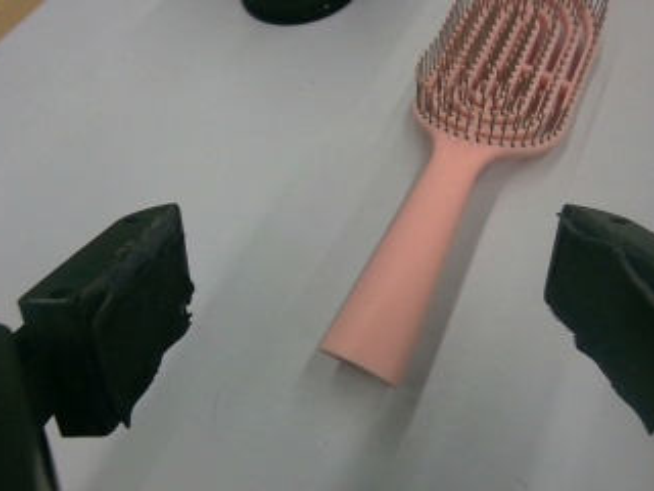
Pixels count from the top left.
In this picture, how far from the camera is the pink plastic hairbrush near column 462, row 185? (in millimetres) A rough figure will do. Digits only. 178
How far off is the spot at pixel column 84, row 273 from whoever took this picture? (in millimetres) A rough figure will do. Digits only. 72
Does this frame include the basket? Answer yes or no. no
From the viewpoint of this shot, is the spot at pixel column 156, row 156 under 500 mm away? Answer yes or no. yes
